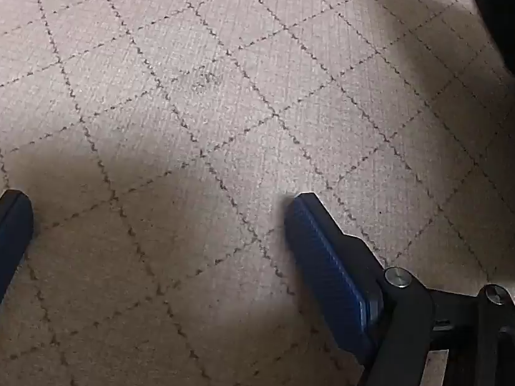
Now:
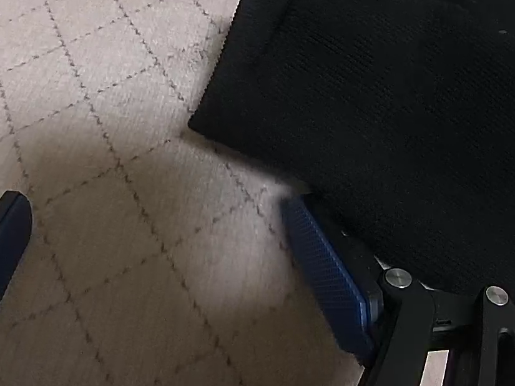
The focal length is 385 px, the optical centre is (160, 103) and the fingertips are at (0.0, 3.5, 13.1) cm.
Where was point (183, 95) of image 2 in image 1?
[187, 122]
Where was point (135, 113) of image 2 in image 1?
[134, 140]
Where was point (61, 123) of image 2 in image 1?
[53, 148]
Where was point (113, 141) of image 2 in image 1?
[108, 171]
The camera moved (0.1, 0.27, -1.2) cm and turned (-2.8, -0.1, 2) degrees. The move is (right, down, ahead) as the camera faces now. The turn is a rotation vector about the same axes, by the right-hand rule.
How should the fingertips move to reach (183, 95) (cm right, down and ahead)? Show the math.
In image 1: (187, 122)
Lens distortion: small
With the camera's turn undone = (187, 122) rotated by (2.8, 0.1, -2) degrees = (188, 102)
Parallax in y = 102 - 95 = 7 px, too small to triangulate
Estimated depth ≈ 15.2 cm
Right of the camera = (x - centre x) * depth / focal length = (183 - 160) * 15.2 / 385 = 0.9 cm
Down from the camera = (y - centre y) * depth / focal length = (95 - 103) * 15.2 / 385 = -0.3 cm
From the fingertips = (right, down, depth) - fingertips = (0.9, -0.3, 15.2) - (0.0, 3.5, 13.1) = (0.9, -3.8, 2.1) cm
Between the fingers? no
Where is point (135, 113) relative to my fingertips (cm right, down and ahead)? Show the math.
In image 1: (134, 140)
Lens distortion: small
With the camera's turn undone = (134, 140) rotated by (2.8, 0.1, -2) degrees = (136, 122)
Parallax in y = 122 - 113 = 9 px, too small to triangulate
Estimated depth ≈ 14.8 cm
Right of the camera = (x - centre x) * depth / focal length = (135 - 160) * 14.8 / 385 = -1.0 cm
Down from the camera = (y - centre y) * depth / focal length = (113 - 103) * 14.8 / 385 = 0.4 cm
From the fingertips = (right, down, depth) - fingertips = (-1.0, 0.4, 14.8) - (0.0, 3.5, 13.1) = (-1.0, -3.1, 1.7) cm
Between the fingers? no
